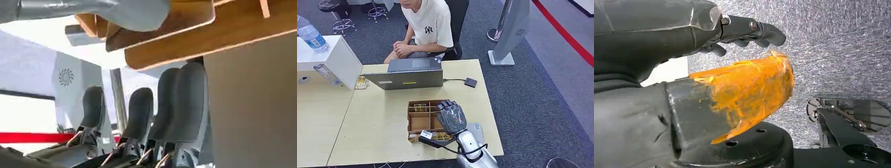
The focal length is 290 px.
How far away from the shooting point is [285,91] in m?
0.262

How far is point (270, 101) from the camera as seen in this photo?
0.867 ft

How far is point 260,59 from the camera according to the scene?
283 millimetres

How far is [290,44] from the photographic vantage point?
0.906ft

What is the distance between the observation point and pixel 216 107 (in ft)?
0.930

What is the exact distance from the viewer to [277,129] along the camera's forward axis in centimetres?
25.2

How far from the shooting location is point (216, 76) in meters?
0.295

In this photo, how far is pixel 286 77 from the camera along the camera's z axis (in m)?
0.266
